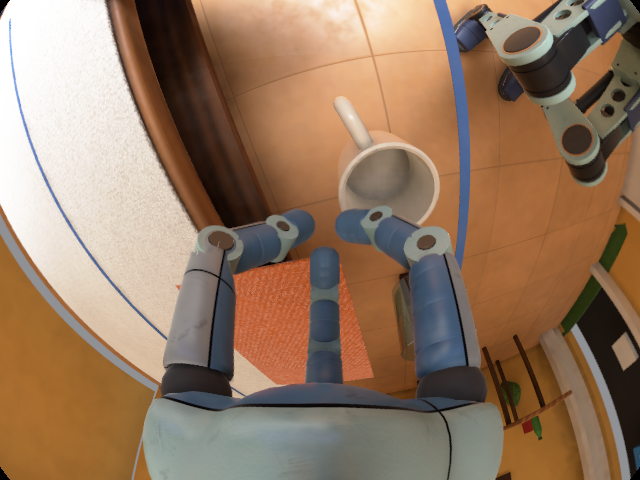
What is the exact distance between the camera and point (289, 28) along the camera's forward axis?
0.40 metres

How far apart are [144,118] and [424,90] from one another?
59.8 cm

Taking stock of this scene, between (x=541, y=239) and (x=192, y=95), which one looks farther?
(x=541, y=239)

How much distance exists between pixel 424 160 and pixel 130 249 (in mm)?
358

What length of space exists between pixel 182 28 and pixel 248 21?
256 millimetres

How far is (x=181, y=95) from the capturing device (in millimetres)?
291

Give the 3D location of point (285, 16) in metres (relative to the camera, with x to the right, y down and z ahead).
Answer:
(-0.082, -0.529, 0.378)

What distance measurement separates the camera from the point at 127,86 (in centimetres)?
13.8

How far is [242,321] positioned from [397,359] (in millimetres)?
1296

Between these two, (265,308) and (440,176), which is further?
(440,176)

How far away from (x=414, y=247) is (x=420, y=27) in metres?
0.64

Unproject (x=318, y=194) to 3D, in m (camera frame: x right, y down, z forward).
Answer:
(-0.004, -0.130, 0.667)

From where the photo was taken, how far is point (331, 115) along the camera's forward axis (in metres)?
0.53

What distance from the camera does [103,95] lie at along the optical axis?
0.14 m

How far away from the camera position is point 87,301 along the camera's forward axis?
0.36m

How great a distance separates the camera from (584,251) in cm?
77.4

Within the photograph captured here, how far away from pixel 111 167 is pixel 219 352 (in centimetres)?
27.3

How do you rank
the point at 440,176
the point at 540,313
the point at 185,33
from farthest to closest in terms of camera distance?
the point at 540,313 → the point at 440,176 → the point at 185,33

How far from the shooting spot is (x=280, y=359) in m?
0.41

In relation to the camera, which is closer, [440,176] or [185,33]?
[185,33]

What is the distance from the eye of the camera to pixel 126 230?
23.6cm

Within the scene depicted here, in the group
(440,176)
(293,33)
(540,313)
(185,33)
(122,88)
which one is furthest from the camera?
(540,313)

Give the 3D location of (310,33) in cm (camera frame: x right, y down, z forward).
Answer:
(-2.2, -48.6, 40.7)
